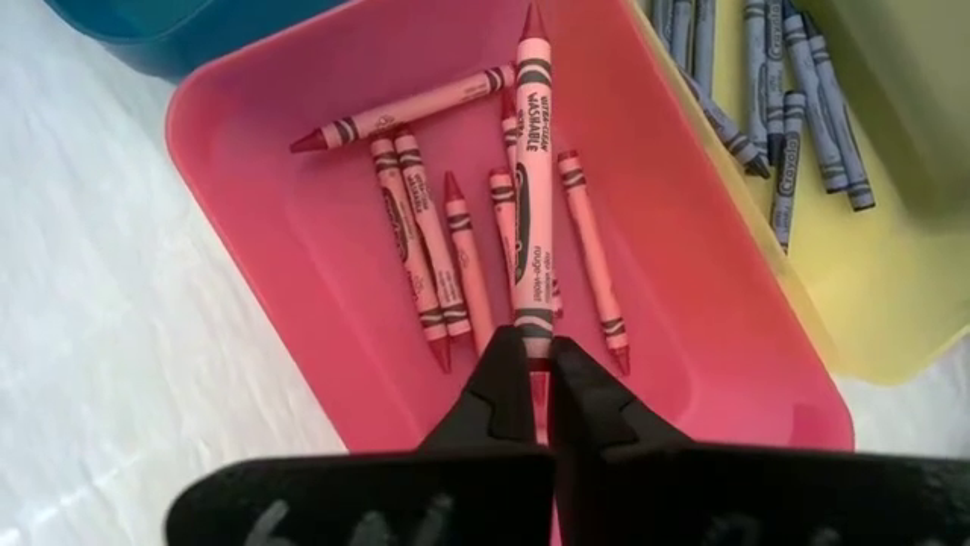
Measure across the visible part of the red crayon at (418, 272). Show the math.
Actual size ~ 9.1 cm
Edge pixels: (377, 136), (448, 372)
Size in pixels = sqrt((448 - 377)**2 + (372 - 136)**2) = 246 px
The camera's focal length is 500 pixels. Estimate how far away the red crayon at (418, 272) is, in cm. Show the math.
Distance from the camera = focal length * actual size / size in pixels = 500 * 9.1 / 246 = 18.5 cm
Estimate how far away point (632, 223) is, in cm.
18.9
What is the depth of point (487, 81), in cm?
18.9
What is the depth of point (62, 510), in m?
0.17
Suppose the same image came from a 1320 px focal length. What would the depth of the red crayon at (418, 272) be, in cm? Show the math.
Distance from the camera = focal length * actual size / size in pixels = 1320 * 9.1 / 246 = 48.8 cm
